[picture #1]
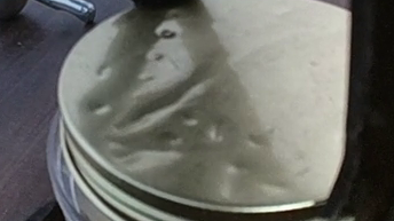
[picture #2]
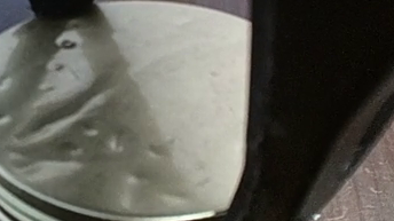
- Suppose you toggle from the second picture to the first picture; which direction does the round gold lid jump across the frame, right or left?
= right
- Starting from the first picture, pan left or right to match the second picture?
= right
